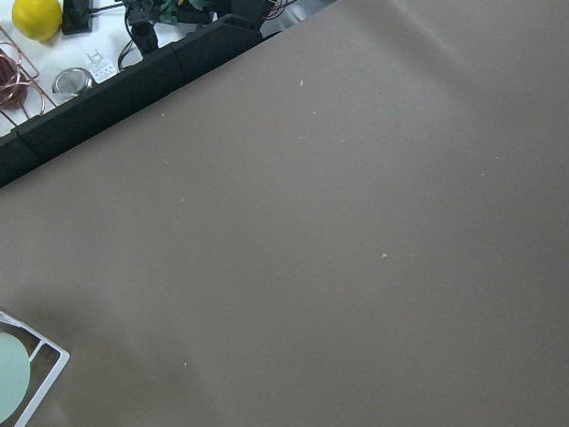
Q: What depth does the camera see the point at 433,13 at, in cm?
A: About 59cm
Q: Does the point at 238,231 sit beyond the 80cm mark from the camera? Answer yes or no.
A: No
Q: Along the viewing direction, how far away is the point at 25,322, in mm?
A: About 487mm
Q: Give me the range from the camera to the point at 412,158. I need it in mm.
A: About 521mm
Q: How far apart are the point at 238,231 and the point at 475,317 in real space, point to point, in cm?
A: About 24cm
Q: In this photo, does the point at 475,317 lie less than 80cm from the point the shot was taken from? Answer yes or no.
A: Yes
